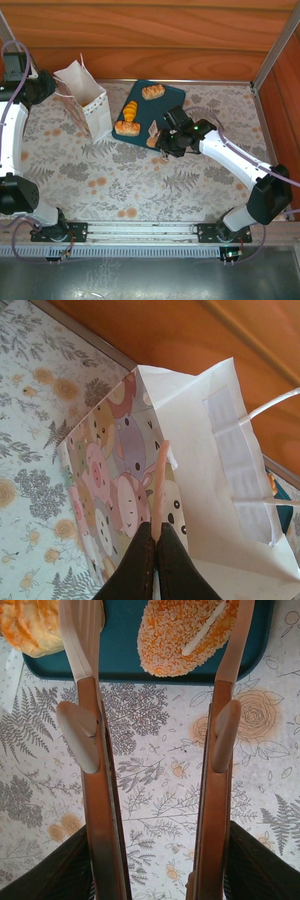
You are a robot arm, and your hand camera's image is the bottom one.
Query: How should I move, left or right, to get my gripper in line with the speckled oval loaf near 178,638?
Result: For the speckled oval loaf near 178,638, it's right.
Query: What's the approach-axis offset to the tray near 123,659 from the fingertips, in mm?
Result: It's 186 millimetres.
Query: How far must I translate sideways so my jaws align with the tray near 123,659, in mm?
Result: 34 millimetres to the left, roughly.
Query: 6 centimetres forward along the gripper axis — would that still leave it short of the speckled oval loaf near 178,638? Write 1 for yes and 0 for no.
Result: 1
